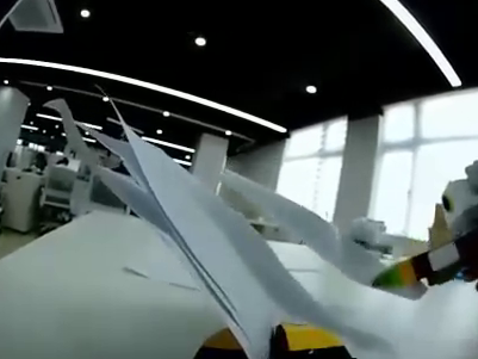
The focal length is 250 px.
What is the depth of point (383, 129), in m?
3.097
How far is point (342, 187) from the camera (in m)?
3.520
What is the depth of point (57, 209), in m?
2.475
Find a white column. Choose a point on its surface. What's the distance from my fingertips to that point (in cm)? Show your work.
Where the fingertips would meet: pixel (262, 302), depth ≈ 12.4 cm
White column: pixel (209, 163), depth ≈ 600.1 cm
Ahead = object depth - fingertip depth = 600.1 - 12.4 = 587.7 cm
Right of the fingertips ≈ -142.8 cm
Down from the fingertips ≈ -107.5 cm
Distance = √(ahead² + right² + down²) = √(587.7² + (-142.8)² + (-107.5)²) = 614.3 cm
